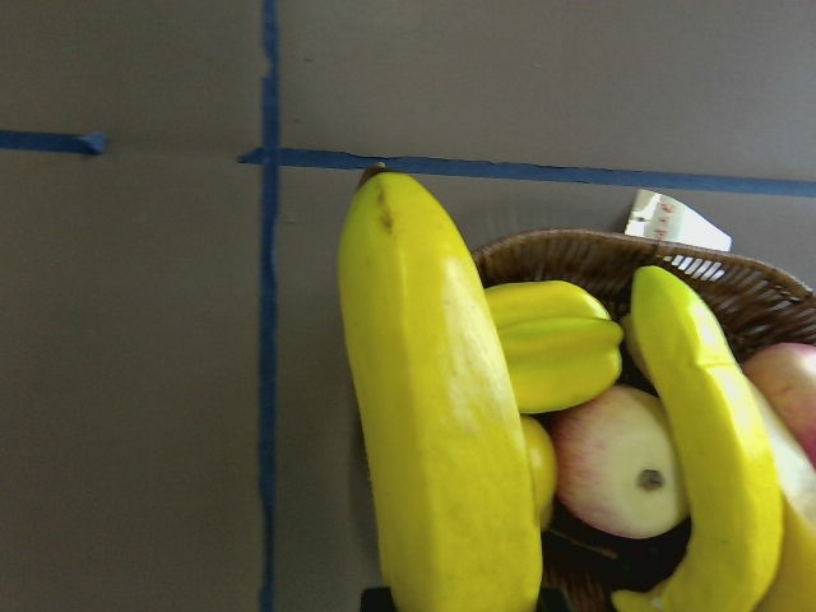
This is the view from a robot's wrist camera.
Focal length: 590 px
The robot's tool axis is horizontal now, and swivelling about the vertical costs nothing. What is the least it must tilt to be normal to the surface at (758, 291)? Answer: Roughly 42°.
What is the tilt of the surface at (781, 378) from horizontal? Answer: Roughly 52°.
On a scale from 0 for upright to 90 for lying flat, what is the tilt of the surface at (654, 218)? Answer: Roughly 70°.
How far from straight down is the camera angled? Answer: Roughly 9°.
